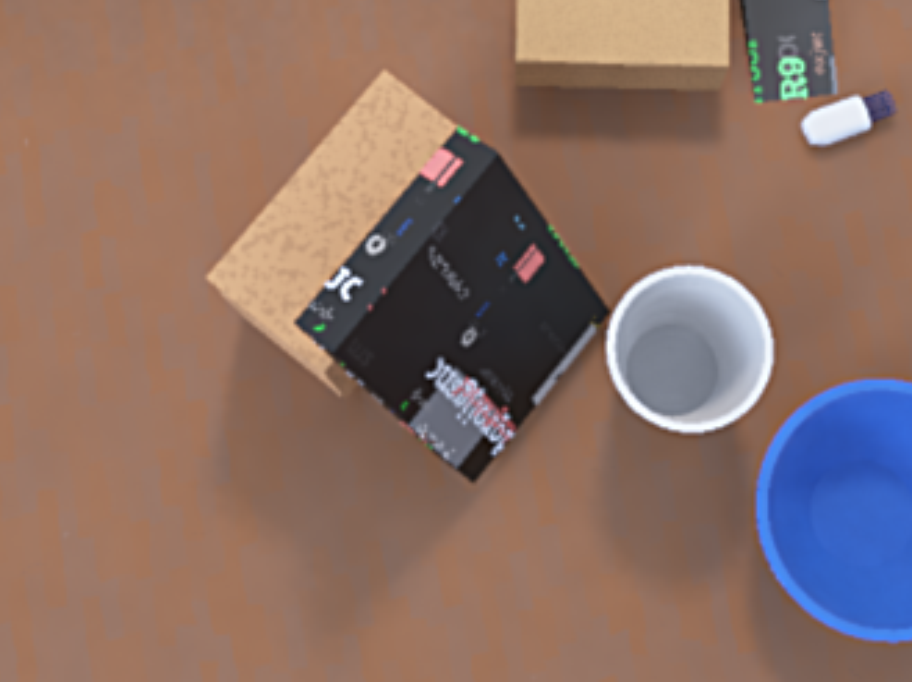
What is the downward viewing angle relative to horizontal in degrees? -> 82
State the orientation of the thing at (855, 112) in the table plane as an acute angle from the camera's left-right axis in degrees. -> 20
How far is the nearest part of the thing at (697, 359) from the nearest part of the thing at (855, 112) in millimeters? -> 104
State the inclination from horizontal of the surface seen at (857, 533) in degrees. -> 0
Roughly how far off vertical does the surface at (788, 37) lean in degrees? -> 75
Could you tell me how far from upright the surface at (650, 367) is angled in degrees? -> 90
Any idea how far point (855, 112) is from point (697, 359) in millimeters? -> 143
